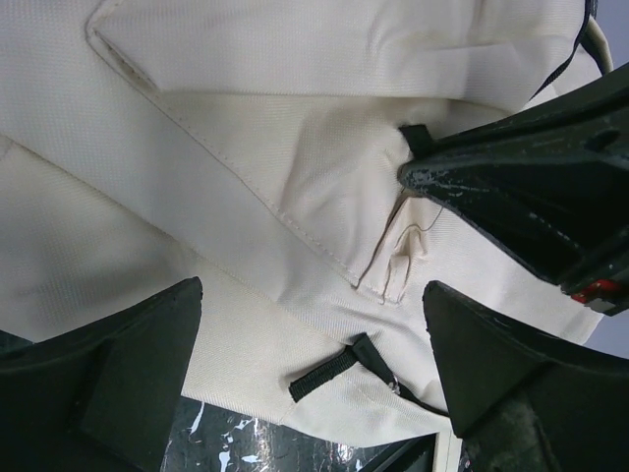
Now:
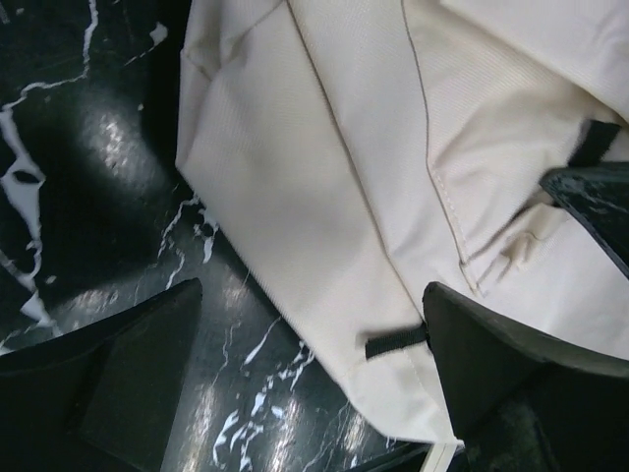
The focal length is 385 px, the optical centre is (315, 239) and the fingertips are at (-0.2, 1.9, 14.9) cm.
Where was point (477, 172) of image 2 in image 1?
[326, 201]
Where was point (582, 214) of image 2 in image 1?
[445, 201]
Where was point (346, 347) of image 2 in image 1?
[273, 394]
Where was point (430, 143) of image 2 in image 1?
[260, 195]
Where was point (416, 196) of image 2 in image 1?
[276, 243]
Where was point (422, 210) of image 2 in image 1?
[289, 253]
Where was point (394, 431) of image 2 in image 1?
[365, 441]
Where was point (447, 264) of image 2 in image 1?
[338, 293]
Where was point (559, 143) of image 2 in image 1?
[392, 144]
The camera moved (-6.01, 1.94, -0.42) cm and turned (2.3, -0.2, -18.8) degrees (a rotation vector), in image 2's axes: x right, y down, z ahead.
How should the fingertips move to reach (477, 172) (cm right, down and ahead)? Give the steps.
Same point in image 1: (326, 201)
Lens distortion: small
Without the rotation = (326, 201) rotated by (-2.3, 0.2, 18.8) degrees = (336, 222)
Disparity in x = 336 - 477 = -141 px
Pixels from centre = 336 - 315 = 21 px
Depth = (focal length · move right - pixels from centre · move ahead) / disparity = (385 · (-6.01) - 21 · (-0.42)) / (-141) = (-2313.85 - (-8.82)) / (-141) = -2305.03 / (-141) = 16.3 cm
Right of the camera = (x - centre x) · depth / focal length = (477 - 315) · 16.3 / 385 = 6.9 cm
Down from the camera = (y - centre y) · depth / focal length = (172 - 239) · 16.3 / 385 = -2.8 cm
From the fingertips = (right, down, depth) - fingertips = (6.9, -2.8, 16.3) - (-0.2, 1.9, 14.9) = (7.1, -4.7, 1.4) cm
If I closed now, would that point be between the fingertips? no
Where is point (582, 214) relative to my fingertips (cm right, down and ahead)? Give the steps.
Same point in image 1: (445, 201)
Lens distortion: small
Without the rotation = (445, 201) rotated by (-2.3, 0.2, 18.8) degrees = (449, 260)
Disparity in x = 449 - 582 = -133 px
Pixels from centre = 449 - 315 = 134 px
Depth = (focal length · move right - pixels from centre · move ahead) / disparity = (385 · (-6.01) - 134 · (-0.42)) / (-133) = (-2313.85 - (-56.28)) / (-133) = -2257.57 / (-133) = 17.0 cm
Right of the camera ≈ 12.0 cm
Down from the camera ≈ -1.1 cm
From the fingertips = (right, down, depth) - fingertips = (12.0, -1.1, 17.0) - (-0.2, 1.9, 14.9) = (12.2, -3.0, 2.1) cm
If I closed now, would that point be between the fingertips? no
